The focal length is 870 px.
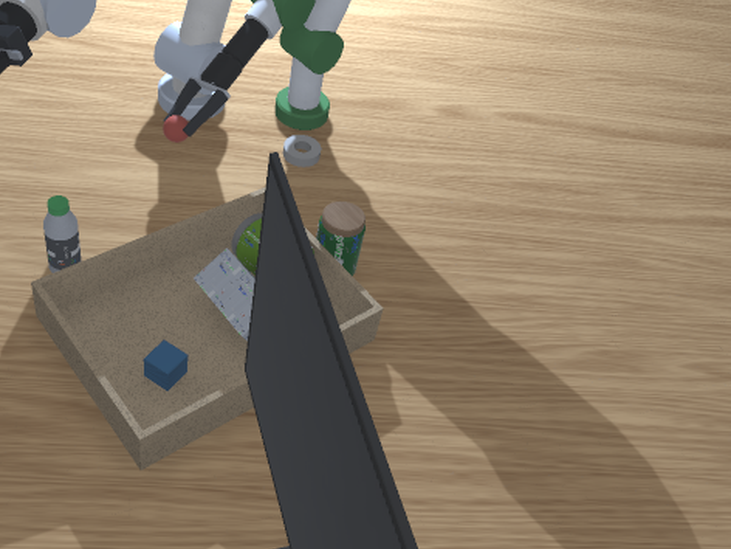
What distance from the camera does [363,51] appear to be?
72.86 inches

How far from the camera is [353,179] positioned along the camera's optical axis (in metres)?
1.568

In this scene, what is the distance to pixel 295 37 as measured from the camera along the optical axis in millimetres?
1522

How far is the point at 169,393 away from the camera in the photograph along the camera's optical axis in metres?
1.198

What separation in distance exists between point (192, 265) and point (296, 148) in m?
0.352

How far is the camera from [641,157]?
176.0cm

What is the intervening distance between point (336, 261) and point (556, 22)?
1.073 m

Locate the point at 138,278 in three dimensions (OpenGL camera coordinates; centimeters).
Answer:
(-34.9, -0.6, -132.5)

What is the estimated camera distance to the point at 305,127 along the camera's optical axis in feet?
5.346

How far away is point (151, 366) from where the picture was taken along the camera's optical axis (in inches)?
46.50

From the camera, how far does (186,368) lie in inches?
47.88

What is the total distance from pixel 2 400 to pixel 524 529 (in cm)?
71.3

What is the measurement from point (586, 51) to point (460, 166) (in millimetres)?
575

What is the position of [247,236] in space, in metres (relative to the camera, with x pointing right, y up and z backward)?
(-0.177, 0.057, -1.289)

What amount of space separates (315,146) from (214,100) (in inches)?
9.13

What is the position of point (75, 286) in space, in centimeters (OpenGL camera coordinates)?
(-42.1, -1.7, -124.6)

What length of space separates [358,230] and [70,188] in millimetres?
502

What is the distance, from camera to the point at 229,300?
4.049 ft
